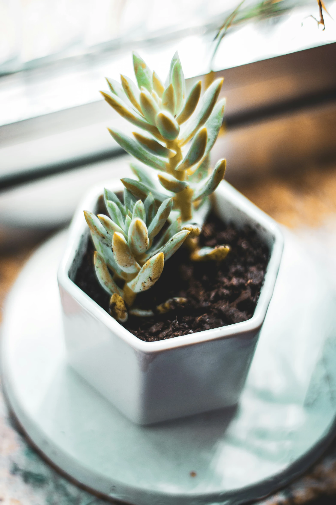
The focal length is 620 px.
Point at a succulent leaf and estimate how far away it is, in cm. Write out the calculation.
Position in the image: (211, 132)
Edge pixels: (191, 174), (223, 98)
Size in the image = √((223 - 191)² + (174 - 98)²) = 82 px
Actual size ≈ 2.9 cm
Distance from the camera = focal length × actual size / size in the image = 620 × 2.9 / 82 = 21.9 cm
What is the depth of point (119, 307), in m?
0.220
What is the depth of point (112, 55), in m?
0.305
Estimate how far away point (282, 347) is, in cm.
27.7
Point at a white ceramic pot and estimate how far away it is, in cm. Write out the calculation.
Position in the image: (169, 359)
Edge pixels: (86, 379), (279, 262)
Size in the image = √((279 - 86)² + (379 - 262)²) = 226 px
Actual size ≈ 8.2 cm
Distance from the camera = focal length × actual size / size in the image = 620 × 8.2 / 226 = 22.5 cm
